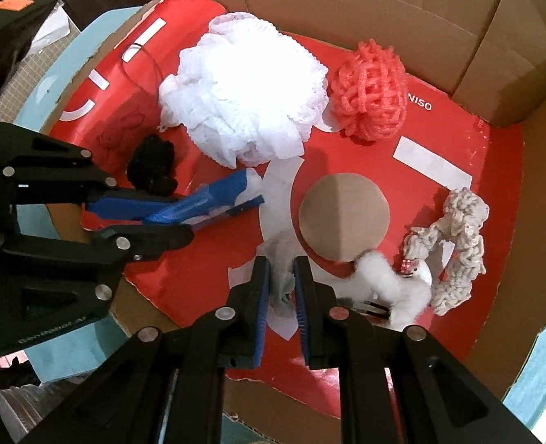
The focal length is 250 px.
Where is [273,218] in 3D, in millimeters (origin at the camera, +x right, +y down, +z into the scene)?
(0, -2, 157)

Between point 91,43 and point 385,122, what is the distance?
51.9cm

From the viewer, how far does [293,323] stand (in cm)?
13.3

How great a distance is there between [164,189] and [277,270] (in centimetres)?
9.4

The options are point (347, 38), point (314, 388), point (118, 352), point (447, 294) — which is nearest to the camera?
point (118, 352)

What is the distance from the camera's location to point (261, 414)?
105mm

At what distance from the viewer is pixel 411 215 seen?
14.7cm

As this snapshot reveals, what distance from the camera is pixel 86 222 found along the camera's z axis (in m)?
0.16

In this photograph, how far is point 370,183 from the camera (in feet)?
0.48

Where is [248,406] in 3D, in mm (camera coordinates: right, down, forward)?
(-14, 99, 108)

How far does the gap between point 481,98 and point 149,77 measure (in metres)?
0.29

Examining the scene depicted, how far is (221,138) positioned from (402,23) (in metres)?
0.16

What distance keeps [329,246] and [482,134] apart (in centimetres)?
16.5

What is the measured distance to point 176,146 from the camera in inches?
7.15

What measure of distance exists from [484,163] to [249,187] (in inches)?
7.13

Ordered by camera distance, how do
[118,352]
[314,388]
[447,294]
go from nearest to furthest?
[118,352]
[447,294]
[314,388]

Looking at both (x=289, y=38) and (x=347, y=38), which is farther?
(x=347, y=38)

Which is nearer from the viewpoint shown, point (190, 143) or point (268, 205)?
point (268, 205)

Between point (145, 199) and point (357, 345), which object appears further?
point (145, 199)

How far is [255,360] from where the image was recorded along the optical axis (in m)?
0.07

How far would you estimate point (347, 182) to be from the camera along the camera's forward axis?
148 millimetres

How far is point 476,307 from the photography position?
109mm

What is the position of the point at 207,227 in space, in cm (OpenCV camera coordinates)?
(-4.3, 0.4, 16.2)
